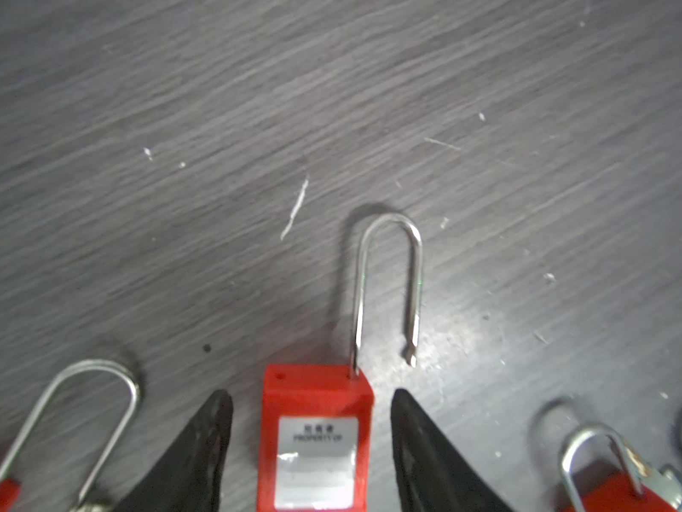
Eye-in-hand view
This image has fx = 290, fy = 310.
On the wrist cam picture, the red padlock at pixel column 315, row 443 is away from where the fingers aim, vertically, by 1.6cm down.
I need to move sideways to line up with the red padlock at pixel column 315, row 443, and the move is 0.4cm right.
